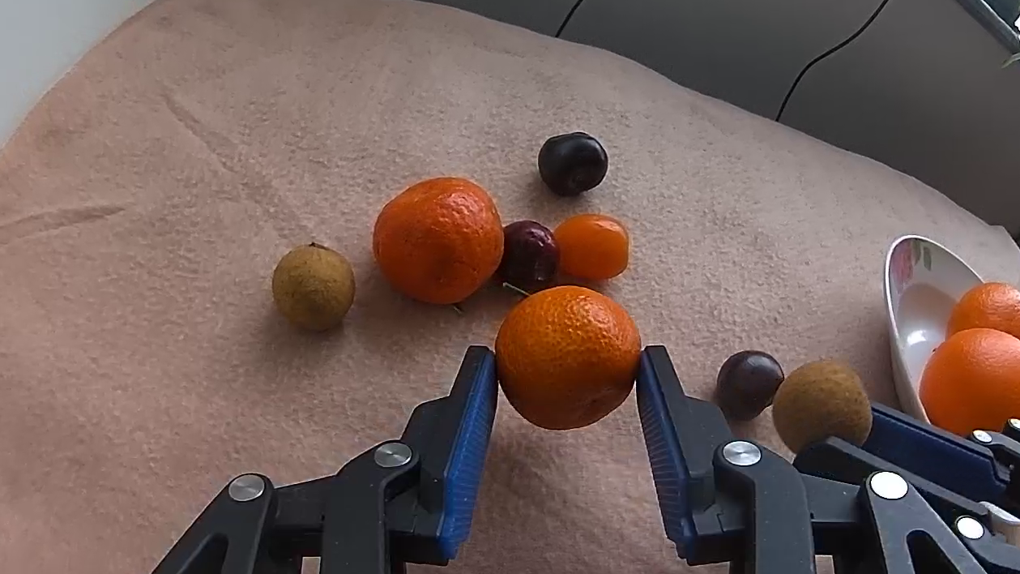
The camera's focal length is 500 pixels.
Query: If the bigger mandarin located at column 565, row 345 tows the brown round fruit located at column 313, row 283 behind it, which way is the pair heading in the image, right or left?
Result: right
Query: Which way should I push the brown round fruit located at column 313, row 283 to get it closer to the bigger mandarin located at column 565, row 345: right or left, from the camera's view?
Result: right
